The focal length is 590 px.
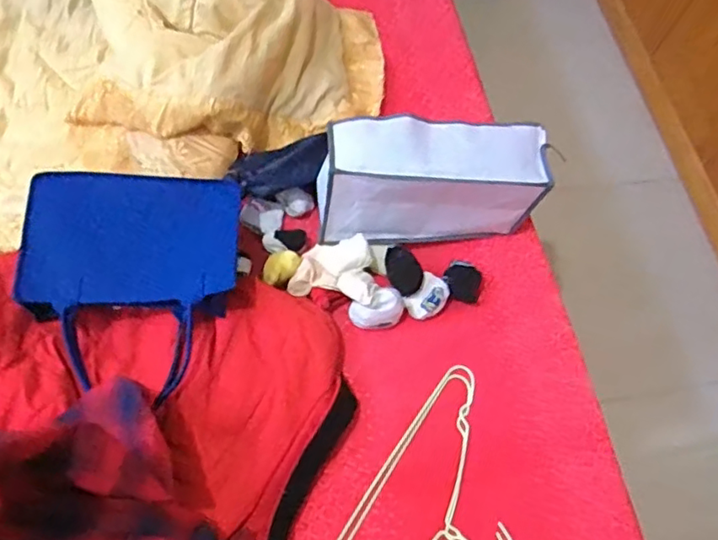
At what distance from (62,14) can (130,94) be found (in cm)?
34.2

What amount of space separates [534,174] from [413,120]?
0.21 meters

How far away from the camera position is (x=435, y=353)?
0.94 meters

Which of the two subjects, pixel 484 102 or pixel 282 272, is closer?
pixel 282 272

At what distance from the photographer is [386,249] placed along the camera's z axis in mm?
984

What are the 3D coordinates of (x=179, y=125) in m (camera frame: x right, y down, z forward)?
(-0.295, -0.238, 0.969)

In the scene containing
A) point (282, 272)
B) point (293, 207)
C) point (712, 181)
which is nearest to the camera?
point (282, 272)

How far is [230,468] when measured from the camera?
804mm

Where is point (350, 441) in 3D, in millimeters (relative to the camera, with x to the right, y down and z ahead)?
(-12, 251, 861)

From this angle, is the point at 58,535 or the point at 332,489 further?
the point at 332,489

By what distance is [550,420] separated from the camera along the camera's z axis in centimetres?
90.4

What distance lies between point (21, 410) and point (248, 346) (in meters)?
0.30

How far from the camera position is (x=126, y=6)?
1.07 m

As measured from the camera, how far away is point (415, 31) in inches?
49.77

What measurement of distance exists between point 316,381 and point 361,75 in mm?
643

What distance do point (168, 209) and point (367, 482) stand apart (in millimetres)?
494

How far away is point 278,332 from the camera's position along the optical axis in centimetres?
87.8

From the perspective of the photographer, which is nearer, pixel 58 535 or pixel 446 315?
pixel 58 535

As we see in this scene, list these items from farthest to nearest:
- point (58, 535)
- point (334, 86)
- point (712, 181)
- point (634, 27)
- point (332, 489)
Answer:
point (634, 27), point (712, 181), point (334, 86), point (332, 489), point (58, 535)

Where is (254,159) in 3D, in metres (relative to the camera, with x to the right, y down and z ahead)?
(-0.188, -0.199, 1.064)

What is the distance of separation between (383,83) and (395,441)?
0.70 meters

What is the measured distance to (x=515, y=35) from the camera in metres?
2.16

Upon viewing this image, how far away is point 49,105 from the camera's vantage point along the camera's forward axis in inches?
41.71
